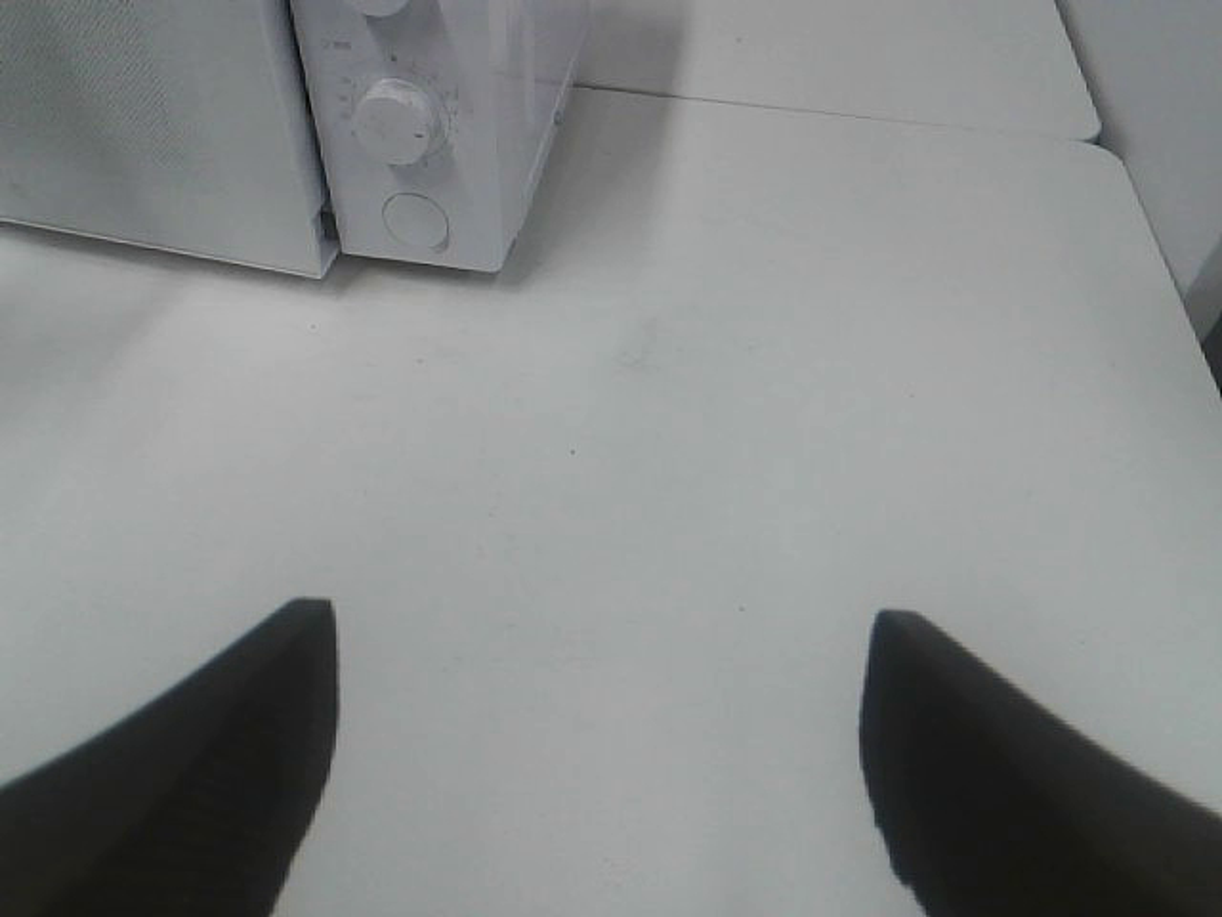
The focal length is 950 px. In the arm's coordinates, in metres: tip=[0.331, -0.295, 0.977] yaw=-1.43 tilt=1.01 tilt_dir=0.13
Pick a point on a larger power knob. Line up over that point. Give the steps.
Larger power knob: at (401, 123)
Going straight down, the gripper lands: below the picture
Error right in the picture ≈ -0.090 m
Error up in the picture ≈ 0.339 m
Picture right, in the arm's axes = (cos(yaw), sin(yaw)) = (cos(-1.43), sin(-1.43)) = (0.140, -0.990)
Picture up, in the arm's axes = (-sin(yaw), cos(yaw)) = (0.990, 0.140)
Move = error right × picture right + error up × picture up = -0.090 × (0.140, -0.990) + 0.339 × (0.990, 0.140) = (0.323, 0.137) m
Target = tip + move = (0.331, -0.295) + (0.323, 0.137) = (0.654, -0.158) m
Distance to move = √(0.323² + 0.137²) = 0.351 m
Lined up before the move (within 0.02 m)? 0.351 ≥ 0.02, so no
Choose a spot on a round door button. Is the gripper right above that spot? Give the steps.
Round door button: at (413, 218)
Going straight down, the gripper lands: below the picture
Error right in the picture ≈ -0.094 m
Error up in the picture ≈ 0.349 m
Picture right, in the arm's axes = (cos(yaw), sin(yaw)) = (cos(-1.43), sin(-1.43)) = (0.140, -0.990)
Picture up, in the arm's axes = (-sin(yaw), cos(yaw)) = (0.990, 0.140)
Move = error right × picture right + error up × picture up = -0.094 × (0.140, -0.990) + 0.349 × (0.990, 0.140) = (0.332, 0.142) m
Target = tip + move = (0.331, -0.295) + (0.332, 0.142) = (0.663, -0.153) m
Distance to move = √(0.332² + 0.142²) = 0.361 m
Lined up (within 0.02 m)? 0.361 ≥ 0.02, so no
